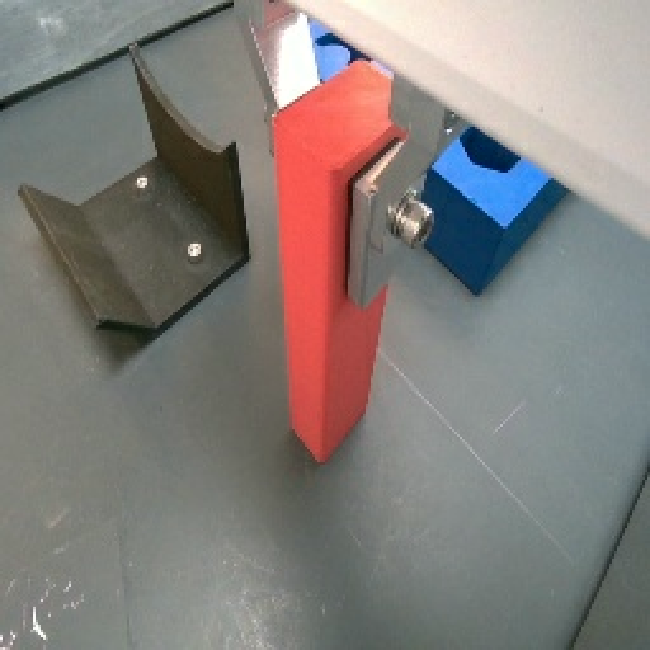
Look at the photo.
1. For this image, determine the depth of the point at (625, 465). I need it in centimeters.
Around 23 cm.
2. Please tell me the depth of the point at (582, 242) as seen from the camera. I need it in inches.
Around 12 in.
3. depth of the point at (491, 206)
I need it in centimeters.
Around 25 cm.
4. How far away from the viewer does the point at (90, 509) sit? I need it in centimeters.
Around 21 cm.
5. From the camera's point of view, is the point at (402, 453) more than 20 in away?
No.
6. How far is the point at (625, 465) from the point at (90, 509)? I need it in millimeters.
Around 299 mm.
